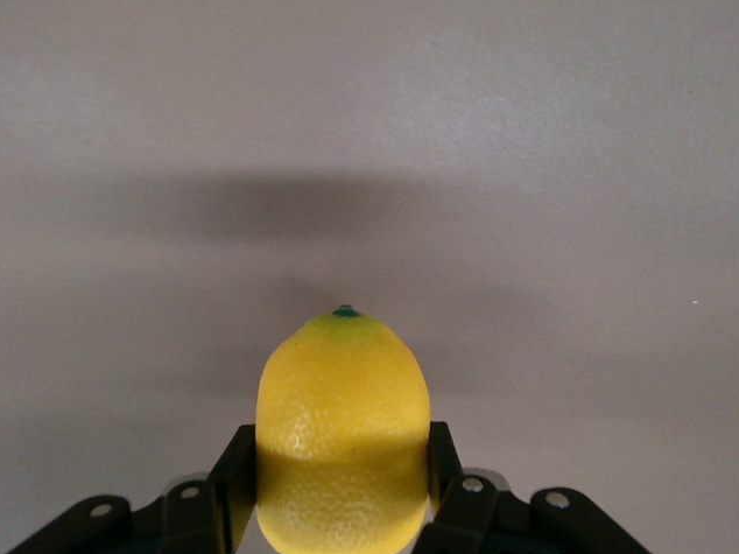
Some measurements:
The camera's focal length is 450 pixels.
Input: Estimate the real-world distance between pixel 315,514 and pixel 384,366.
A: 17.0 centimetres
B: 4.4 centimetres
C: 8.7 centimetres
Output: B
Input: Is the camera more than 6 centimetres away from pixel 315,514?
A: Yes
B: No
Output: A
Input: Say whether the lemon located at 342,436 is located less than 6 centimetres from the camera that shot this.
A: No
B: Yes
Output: A
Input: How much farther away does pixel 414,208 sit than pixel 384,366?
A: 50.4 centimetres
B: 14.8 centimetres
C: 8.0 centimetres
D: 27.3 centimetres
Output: C
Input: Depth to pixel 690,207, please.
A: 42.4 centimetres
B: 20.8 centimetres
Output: B
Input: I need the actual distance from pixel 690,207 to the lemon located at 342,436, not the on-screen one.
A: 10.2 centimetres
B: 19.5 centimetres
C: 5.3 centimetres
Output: B
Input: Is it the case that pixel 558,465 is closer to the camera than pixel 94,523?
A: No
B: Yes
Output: A
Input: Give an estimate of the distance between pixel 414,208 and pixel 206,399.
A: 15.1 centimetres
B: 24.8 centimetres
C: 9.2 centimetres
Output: A
